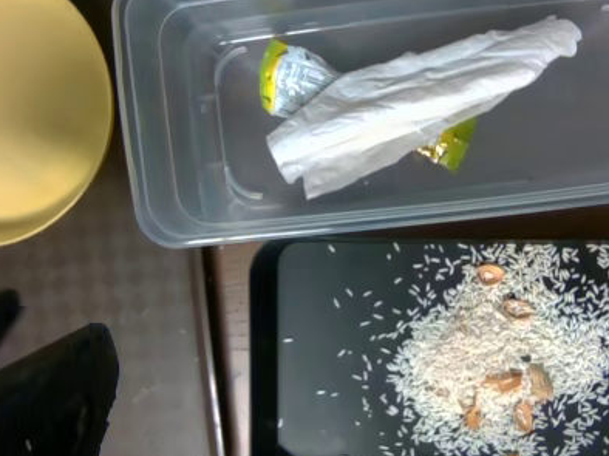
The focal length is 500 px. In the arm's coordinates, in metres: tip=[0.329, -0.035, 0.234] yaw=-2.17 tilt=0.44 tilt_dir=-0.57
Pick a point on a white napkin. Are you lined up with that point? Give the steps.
White napkin: pixel (407, 87)
Spot straight below the gripper: (365, 242)
Error right in the picture ~ 0.024 m
Error up in the picture ~ 0.095 m
Picture right, in the arm's axes = (cos(yaw), sin(yaw)) = (cos(-2.17), sin(-2.17)) = (-0.564, -0.826)
Picture up, in the arm's axes = (-sin(yaw), cos(yaw)) = (0.826, -0.564)
Move = error right * picture right + error up * picture up = 0.024 * (-0.564, -0.826) + 0.095 * (0.826, -0.564) = (0.065, -0.073) m
New position = tip + move = (0.329, -0.035) + (0.065, -0.073) = (0.394, -0.108) m
Distance to move = sqrt(0.065**2 + (-0.073)**2) = 0.098 m
Lined up (within 0.02 m)? 0.098 >= 0.02, so no
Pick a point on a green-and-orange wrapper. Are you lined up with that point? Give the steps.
Green-and-orange wrapper: pixel (288, 70)
Spot straight below the gripper: (365, 242)
Error right in the picture ~ -0.048 m
Error up in the picture ~ 0.109 m
Picture right, in the arm's axes = (cos(yaw), sin(yaw)) = (cos(-2.17), sin(-2.17)) = (-0.564, -0.826)
Picture up, in the arm's axes = (-sin(yaw), cos(yaw)) = (0.826, -0.564)
Move = error right * picture right + error up * picture up = -0.048 * (-0.564, -0.826) + 0.109 * (0.826, -0.564) = (0.117, -0.022) m
New position = tip + move = (0.329, -0.035) + (0.117, -0.022) = (0.446, -0.057) m
Distance to move = sqrt(0.117**2 + (-0.022)**2) = 0.119 m
Lined up (within 0.02 m)? 0.119 >= 0.02, so no
